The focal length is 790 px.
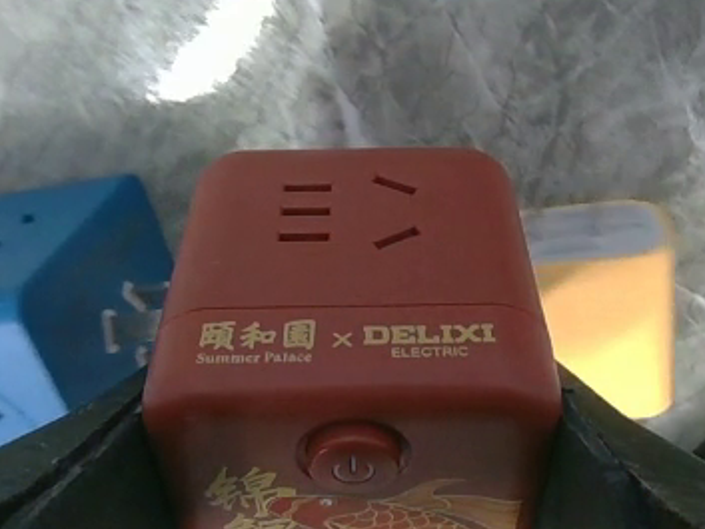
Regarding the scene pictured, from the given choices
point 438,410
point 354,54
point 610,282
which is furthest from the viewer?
point 354,54

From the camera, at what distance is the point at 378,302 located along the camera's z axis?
111 millimetres

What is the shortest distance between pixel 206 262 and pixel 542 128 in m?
0.088

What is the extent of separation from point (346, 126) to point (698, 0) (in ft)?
0.254

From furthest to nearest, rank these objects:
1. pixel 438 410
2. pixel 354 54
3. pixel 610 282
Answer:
1. pixel 354 54
2. pixel 610 282
3. pixel 438 410

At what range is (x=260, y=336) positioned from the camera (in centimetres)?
10.7

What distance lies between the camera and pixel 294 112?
0.178 m

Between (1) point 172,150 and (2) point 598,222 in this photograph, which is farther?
(1) point 172,150

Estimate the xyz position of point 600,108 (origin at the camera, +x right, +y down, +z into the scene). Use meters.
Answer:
(0.053, -0.034, 0.167)

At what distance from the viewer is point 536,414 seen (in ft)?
0.336

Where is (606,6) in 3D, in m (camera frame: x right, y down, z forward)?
(0.051, -0.052, 0.157)

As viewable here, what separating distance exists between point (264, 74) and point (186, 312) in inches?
3.14

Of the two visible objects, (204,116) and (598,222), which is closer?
(598,222)

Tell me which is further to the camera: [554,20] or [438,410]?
[554,20]

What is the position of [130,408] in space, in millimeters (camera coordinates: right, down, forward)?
(-32, 20, 113)

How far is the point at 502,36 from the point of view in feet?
0.533

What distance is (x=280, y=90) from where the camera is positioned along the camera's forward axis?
0.176 meters

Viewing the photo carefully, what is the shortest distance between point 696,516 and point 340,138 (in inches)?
4.93

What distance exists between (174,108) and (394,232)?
8.2 cm

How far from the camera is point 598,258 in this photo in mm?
145

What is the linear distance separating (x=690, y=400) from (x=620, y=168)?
0.070 metres

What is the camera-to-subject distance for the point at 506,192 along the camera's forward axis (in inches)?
5.13

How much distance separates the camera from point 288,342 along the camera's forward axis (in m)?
0.106
